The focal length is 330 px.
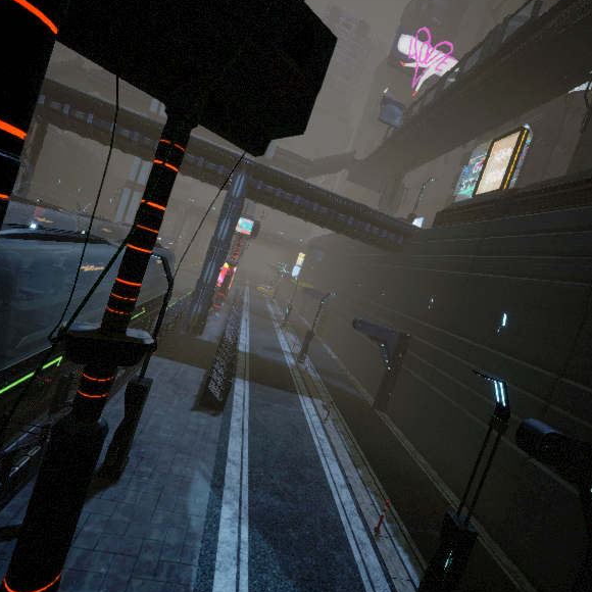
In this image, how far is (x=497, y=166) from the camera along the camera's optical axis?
3275 centimetres

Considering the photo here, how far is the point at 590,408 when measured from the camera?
932 centimetres

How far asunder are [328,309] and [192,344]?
19.5m

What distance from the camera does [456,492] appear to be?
1332 centimetres

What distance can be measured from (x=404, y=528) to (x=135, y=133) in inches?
937

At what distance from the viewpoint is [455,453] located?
13.9 meters

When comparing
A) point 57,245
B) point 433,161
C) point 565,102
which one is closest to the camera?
point 57,245

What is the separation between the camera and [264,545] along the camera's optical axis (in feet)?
26.1

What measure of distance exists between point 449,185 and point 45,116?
4987 centimetres

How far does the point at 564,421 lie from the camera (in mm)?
9882

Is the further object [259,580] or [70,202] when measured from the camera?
[70,202]

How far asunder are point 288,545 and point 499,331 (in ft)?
36.9

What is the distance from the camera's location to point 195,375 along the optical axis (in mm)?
16070

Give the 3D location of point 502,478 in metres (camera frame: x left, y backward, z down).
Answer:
(-7.33, -11.53, 6.42)

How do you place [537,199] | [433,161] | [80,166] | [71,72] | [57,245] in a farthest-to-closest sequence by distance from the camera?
[433,161] > [80,166] > [71,72] > [57,245] > [537,199]

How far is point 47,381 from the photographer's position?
10178mm

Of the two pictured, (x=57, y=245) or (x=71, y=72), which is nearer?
(x=57, y=245)

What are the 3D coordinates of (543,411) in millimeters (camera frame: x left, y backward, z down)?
(-8214, -10689, 3817)

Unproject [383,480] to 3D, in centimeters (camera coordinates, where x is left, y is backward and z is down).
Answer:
(-331, -1242, 691)

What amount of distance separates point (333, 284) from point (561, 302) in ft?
96.4

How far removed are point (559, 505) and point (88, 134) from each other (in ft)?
93.6

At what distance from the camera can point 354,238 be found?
81.8ft

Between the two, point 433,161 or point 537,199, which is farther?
point 433,161
